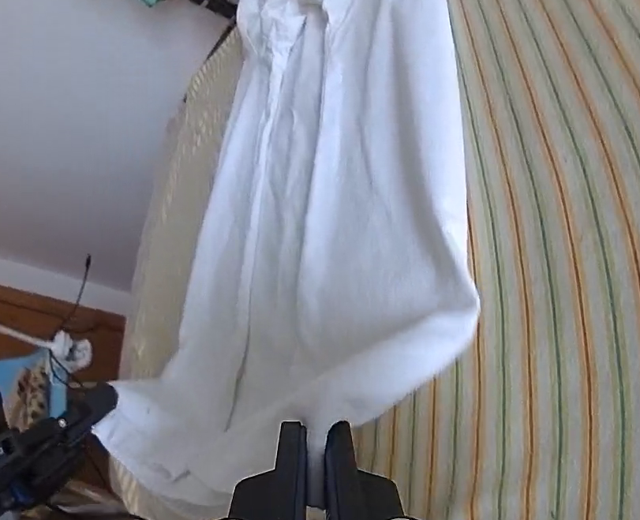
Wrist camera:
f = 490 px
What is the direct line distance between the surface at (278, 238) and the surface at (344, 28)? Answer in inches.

Estimated: 5.5 inches.

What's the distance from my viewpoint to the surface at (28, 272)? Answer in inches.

55.3 inches or so.

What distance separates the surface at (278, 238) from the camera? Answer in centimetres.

Roughly 28.2 centimetres.

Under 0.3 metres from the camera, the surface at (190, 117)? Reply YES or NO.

NO

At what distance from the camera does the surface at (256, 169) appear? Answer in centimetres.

Looks like 33.1 centimetres.

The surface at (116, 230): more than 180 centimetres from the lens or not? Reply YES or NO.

NO

